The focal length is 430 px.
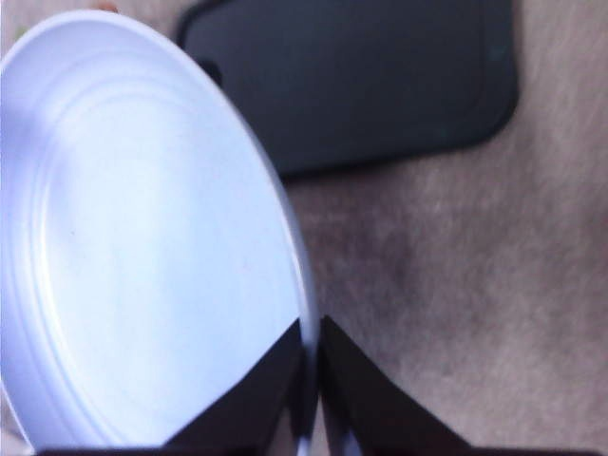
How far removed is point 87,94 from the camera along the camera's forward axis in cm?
16.5

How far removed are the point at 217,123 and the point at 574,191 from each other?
0.14 m

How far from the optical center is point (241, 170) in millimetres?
130

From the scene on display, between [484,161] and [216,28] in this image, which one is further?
[216,28]

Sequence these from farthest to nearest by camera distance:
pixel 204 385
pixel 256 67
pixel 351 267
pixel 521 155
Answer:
pixel 256 67
pixel 351 267
pixel 521 155
pixel 204 385

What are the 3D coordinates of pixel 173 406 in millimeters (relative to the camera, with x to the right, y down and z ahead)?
(-55, 71, 172)

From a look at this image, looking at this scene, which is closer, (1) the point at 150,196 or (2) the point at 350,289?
(1) the point at 150,196

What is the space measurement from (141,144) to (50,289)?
0.10 metres

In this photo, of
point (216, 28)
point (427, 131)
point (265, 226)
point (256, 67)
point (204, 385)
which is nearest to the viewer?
point (265, 226)

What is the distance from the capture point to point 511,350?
173 millimetres

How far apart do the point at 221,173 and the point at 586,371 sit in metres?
0.15

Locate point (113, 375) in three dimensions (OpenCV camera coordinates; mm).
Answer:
(-90, 67, 195)

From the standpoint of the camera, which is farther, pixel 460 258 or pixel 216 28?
pixel 216 28

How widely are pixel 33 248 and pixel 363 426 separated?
203 millimetres

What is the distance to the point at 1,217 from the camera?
205 mm

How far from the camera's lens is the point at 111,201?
180mm

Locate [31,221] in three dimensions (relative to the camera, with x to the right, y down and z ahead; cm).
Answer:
(-13.5, -0.3, 20.8)

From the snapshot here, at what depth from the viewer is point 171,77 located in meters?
0.14

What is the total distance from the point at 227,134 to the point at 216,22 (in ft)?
0.80

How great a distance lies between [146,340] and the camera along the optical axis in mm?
180

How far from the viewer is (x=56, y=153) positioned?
0.19m

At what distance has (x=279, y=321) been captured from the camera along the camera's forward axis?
0.426 feet

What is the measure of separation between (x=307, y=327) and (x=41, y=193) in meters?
0.17
